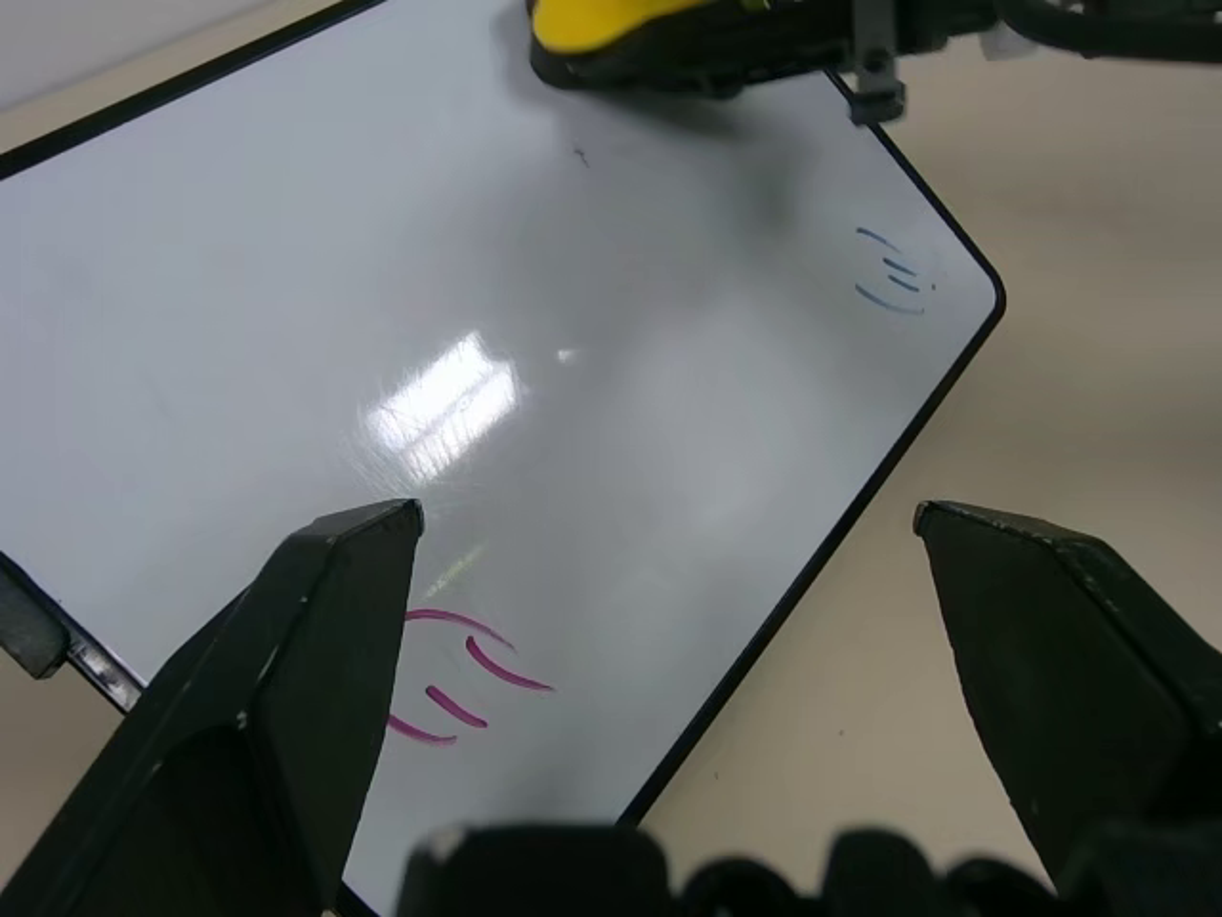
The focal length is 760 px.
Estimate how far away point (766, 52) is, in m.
0.18
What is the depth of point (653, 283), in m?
0.20
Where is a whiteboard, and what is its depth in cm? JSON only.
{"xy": [642, 335], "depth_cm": 19.5}
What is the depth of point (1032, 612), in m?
0.08
